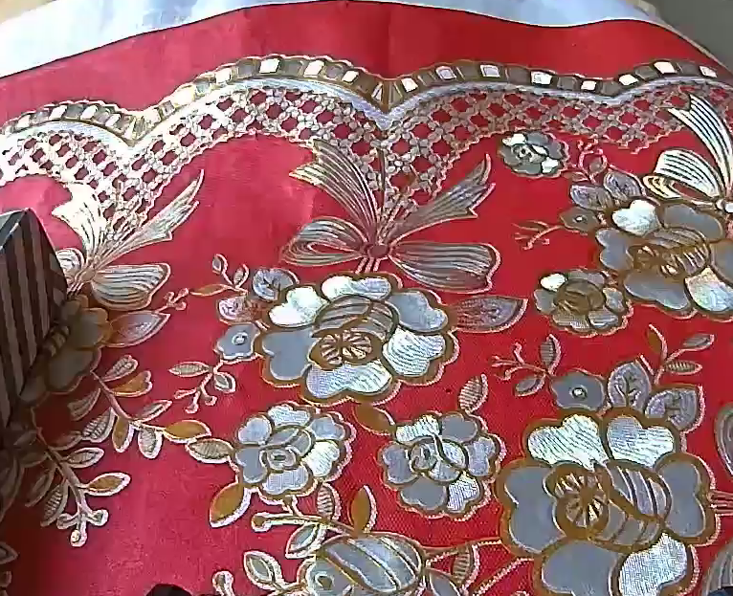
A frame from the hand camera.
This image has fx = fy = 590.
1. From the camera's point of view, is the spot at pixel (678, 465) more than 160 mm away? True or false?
false
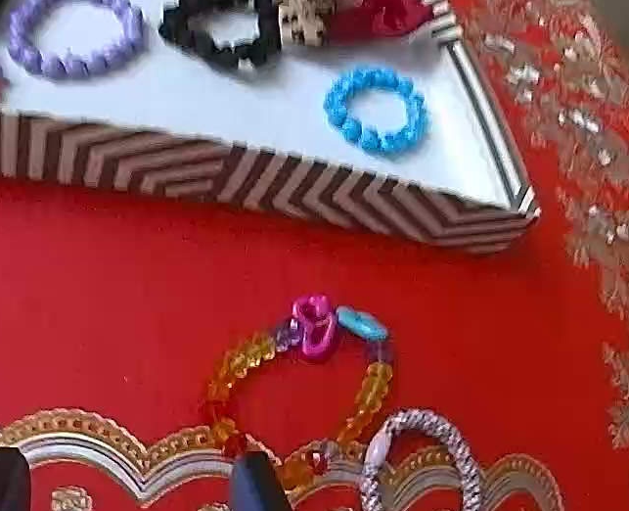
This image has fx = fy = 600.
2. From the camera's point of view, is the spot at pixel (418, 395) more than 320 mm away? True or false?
false
